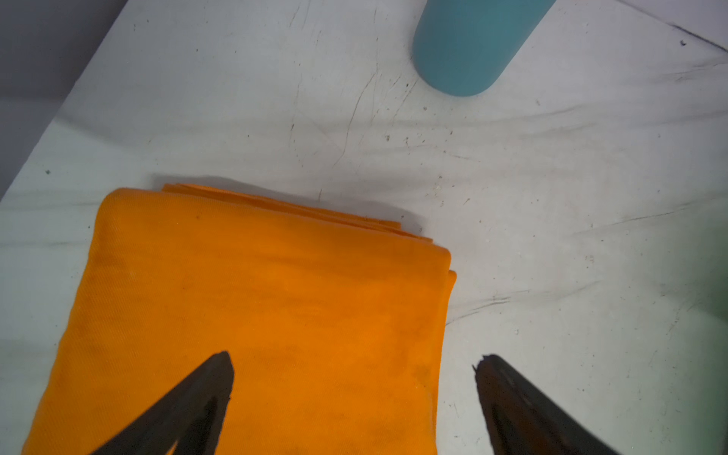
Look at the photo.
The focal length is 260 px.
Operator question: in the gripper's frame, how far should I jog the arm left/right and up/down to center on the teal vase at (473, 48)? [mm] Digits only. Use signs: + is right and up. (96, 116)
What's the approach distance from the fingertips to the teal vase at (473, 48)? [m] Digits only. 0.196
